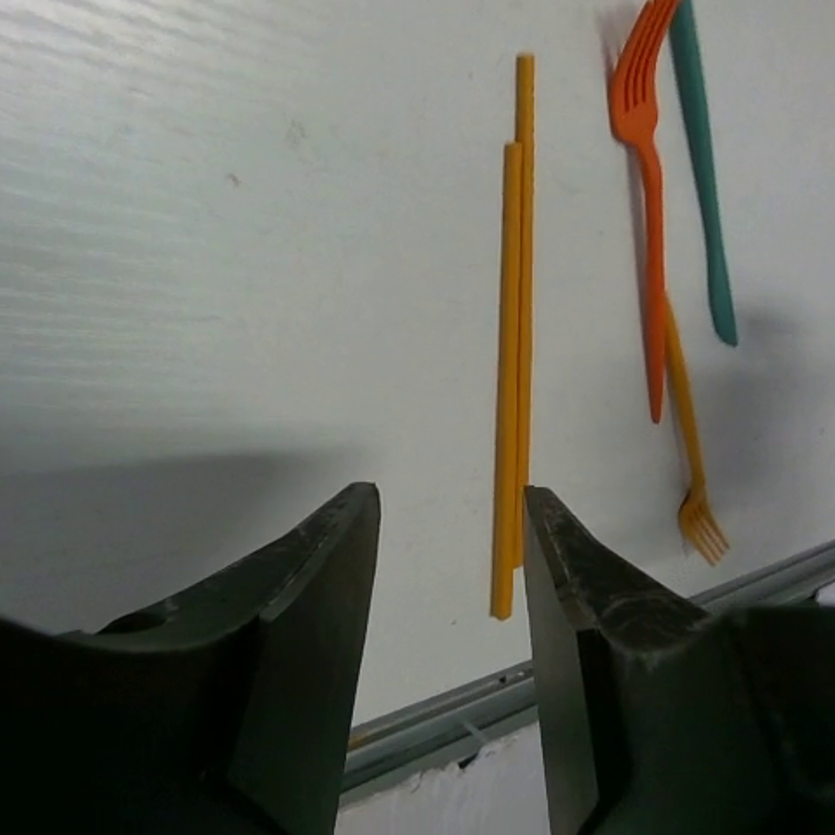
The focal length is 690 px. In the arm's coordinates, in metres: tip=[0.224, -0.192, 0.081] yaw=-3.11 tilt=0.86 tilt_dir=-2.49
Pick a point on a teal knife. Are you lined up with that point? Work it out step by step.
Teal knife: pixel (684, 30)
Going straight down, the gripper lands at: (294, 411)
Gap right in the image: about 0.156 m
Gap up in the image: about 0.103 m
Image right, in the arm's axes = (cos(yaw), sin(yaw)) = (cos(-3.11), sin(-3.11)) = (-1.000, -0.032)
Image up, in the arm's axes = (-sin(yaw), cos(yaw)) = (0.032, -1.000)
Move = gap right * image right + gap up * image up = 0.156 * (-1.000, -0.032) + 0.103 * (0.032, -1.000) = (-0.153, -0.108) m
New position = tip + move = (0.224, -0.192) + (-0.153, -0.108) = (0.071, -0.300) m
Distance to move = sqrt((-0.153)^2 + (-0.108)^2) = 0.187 m
Lined up (within 0.02 m)? 0.187 >= 0.02, so no
